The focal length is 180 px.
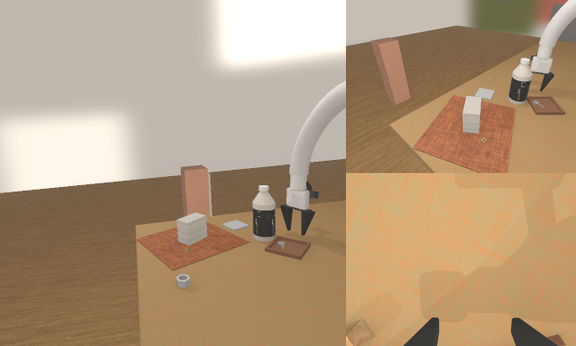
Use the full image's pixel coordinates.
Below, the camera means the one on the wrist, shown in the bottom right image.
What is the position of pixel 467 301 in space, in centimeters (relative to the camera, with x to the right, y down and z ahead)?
(0.5, 3.0, 12.9)

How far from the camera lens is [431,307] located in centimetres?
13.1

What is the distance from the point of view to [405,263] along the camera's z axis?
0.121 meters

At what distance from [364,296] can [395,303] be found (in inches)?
0.88

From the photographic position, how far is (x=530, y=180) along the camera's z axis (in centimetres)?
10.6

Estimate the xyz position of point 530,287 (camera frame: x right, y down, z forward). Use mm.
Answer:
(49, 20, 126)

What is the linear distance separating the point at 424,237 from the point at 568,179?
0.094 metres

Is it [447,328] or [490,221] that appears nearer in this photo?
[490,221]

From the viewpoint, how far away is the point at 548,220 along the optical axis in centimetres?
11.2

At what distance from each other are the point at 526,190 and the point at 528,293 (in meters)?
0.069

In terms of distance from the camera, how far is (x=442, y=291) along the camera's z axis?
5.01 inches

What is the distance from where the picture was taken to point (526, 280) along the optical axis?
124mm

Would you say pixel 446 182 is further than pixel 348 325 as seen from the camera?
No

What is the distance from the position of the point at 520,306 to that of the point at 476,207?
7.7 cm

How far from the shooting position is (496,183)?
10.6 centimetres

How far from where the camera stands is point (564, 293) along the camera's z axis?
12.7 centimetres

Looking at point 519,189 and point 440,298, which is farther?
point 440,298
